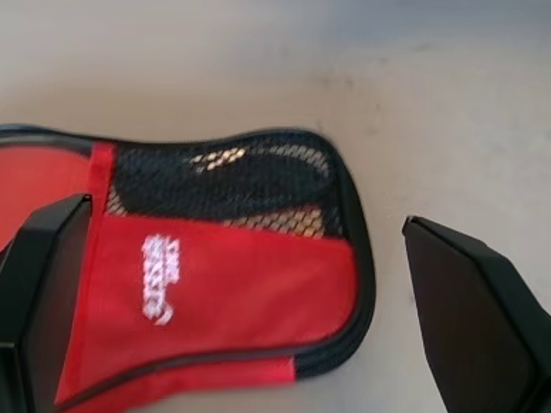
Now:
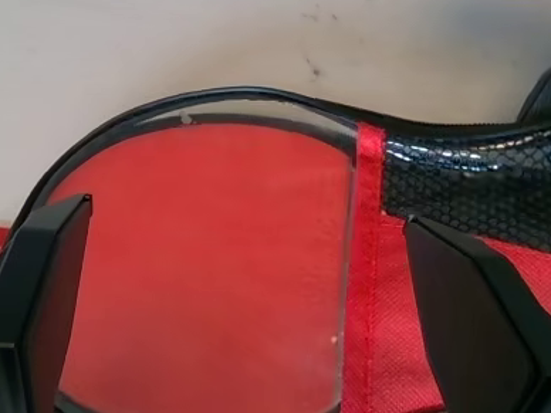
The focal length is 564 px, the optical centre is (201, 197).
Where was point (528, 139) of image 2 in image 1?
moved
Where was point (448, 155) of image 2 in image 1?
moved
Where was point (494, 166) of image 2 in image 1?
moved
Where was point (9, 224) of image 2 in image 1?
out of view
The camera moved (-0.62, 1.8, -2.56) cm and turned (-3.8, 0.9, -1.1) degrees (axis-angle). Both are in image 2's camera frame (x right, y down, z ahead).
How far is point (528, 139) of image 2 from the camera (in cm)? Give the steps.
In image 1: it moved, so can't triangulate
Depth by eye ≈ 23.9 cm
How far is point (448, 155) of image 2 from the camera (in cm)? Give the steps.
In image 1: it moved, so can't triangulate
Depth by eye ≈ 24.9 cm
